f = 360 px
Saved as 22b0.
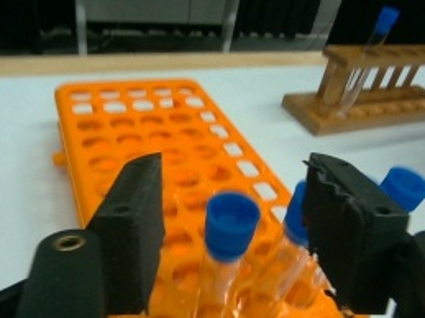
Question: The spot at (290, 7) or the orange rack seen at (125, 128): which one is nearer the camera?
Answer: the orange rack seen at (125, 128)

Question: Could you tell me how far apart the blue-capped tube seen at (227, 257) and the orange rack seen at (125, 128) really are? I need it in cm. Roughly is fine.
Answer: 17 cm

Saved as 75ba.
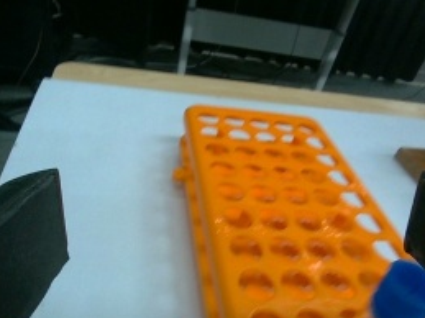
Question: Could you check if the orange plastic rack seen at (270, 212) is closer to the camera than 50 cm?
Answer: yes

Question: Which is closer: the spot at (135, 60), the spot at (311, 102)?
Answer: the spot at (311, 102)

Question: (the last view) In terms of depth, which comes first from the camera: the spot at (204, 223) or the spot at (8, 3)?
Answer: the spot at (204, 223)

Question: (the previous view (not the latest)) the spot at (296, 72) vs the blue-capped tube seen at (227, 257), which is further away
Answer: the spot at (296, 72)

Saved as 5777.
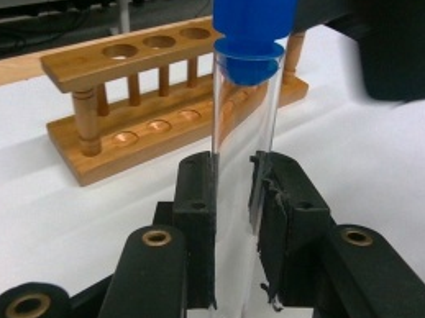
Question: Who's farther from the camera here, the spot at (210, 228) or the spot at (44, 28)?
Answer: the spot at (44, 28)

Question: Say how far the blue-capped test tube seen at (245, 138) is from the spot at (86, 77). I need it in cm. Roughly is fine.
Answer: 16 cm

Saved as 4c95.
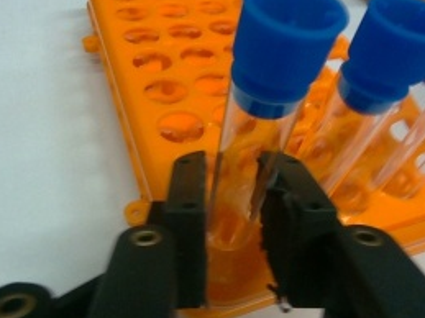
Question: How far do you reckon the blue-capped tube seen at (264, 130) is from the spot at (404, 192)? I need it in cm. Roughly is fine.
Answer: 9 cm

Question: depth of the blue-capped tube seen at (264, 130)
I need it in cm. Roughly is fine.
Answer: 7 cm

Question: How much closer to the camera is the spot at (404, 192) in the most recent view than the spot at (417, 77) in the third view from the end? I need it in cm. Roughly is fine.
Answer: 253 cm

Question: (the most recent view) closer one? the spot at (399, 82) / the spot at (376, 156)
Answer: the spot at (399, 82)

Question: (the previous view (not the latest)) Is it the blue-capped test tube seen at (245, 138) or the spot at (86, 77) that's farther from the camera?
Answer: the spot at (86, 77)

